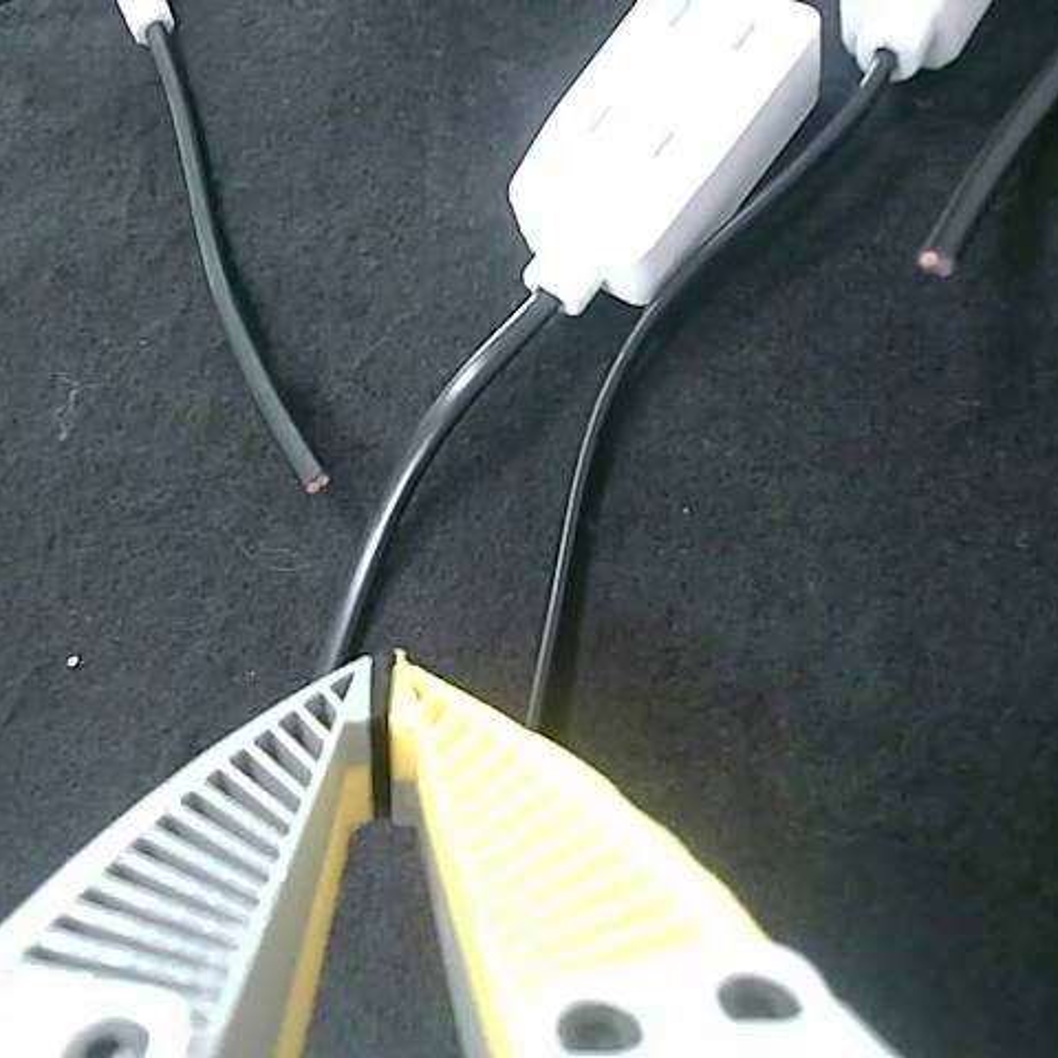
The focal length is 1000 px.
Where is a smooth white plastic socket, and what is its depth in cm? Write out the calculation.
Location: (697, 93)
Opposite edges: (579, 80), (742, 201)
Apparent size = sqrt((742 - 579)^2 + (201 - 80)^2) = 203 px
True size ≈ 3.2 cm
Depth = focal length * true size / apparent size = 1000 * 3.2 / 203 = 15.8 cm
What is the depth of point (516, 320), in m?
0.162
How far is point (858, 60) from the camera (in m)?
0.160
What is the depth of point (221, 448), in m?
0.186
